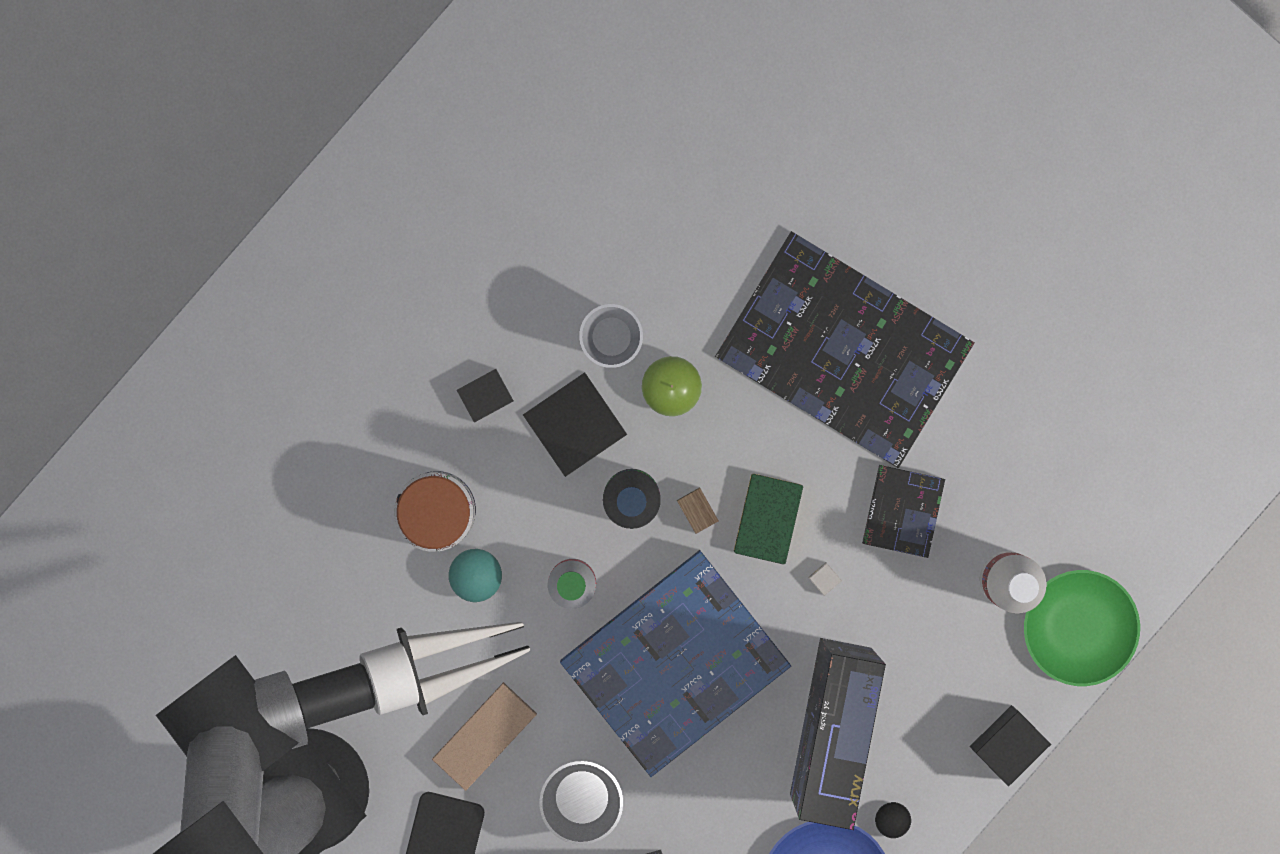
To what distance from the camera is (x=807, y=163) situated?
215.19 inches

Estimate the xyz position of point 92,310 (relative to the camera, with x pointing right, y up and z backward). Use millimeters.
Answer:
(-646, 138, -6087)

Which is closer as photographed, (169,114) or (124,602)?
(124,602)

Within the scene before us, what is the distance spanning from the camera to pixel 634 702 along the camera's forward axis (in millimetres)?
5414

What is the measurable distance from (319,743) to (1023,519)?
30.78 inches

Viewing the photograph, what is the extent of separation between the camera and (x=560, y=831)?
541.0cm

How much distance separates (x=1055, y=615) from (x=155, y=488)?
0.964m

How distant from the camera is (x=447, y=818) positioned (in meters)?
5.463

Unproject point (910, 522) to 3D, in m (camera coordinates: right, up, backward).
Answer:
(0.285, -0.101, -5.440)

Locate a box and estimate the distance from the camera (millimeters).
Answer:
(837, 733), 5148 millimeters

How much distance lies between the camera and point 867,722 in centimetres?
514.8

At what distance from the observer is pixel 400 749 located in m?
5.471

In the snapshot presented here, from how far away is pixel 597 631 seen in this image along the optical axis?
214.25 inches

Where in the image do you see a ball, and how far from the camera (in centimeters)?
[475,575], 541.2 centimeters

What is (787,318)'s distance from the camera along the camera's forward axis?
545.1 centimetres

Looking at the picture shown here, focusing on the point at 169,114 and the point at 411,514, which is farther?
the point at 169,114

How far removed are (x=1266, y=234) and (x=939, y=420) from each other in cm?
39.9

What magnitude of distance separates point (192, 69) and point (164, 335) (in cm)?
69.8
